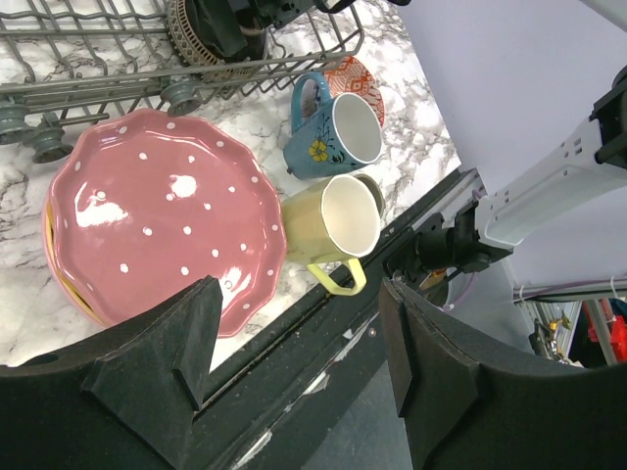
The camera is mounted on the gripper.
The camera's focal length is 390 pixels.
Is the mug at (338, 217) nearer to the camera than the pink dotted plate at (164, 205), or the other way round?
The pink dotted plate.

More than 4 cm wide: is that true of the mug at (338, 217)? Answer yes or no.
Yes.

